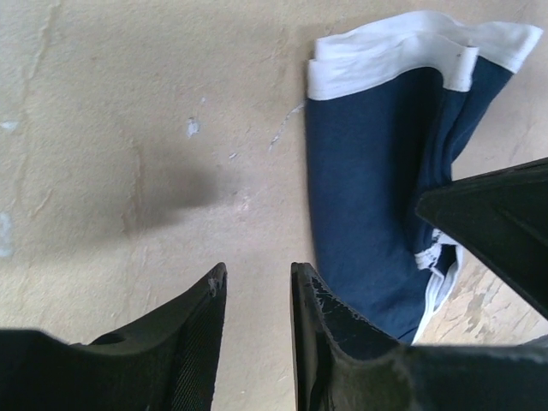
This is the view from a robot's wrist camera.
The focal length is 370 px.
Query: Which would the camera see as farther away: the point at (x=312, y=130) or the point at (x=483, y=253)?
Result: point at (x=312, y=130)
Query: Which would the camera see as farther away: the point at (x=120, y=50) or the point at (x=164, y=273)?
Result: point at (x=164, y=273)
Query: Which would the camera see as farther away: the point at (x=322, y=240) or the point at (x=68, y=25)?
Result: point at (x=322, y=240)
